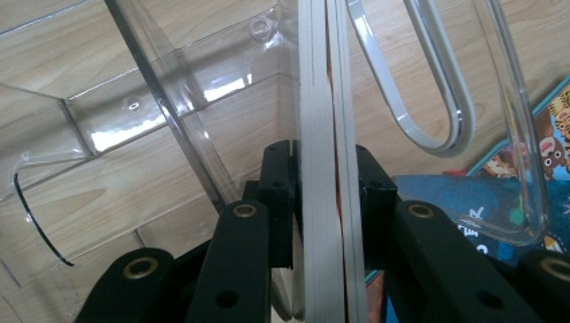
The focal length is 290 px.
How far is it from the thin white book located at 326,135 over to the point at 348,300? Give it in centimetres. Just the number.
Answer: 4.1
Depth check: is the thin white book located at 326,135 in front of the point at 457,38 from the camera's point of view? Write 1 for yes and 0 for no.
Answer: 1
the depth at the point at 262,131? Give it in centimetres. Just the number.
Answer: 21.2
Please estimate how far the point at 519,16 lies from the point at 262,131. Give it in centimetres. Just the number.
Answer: 22.7
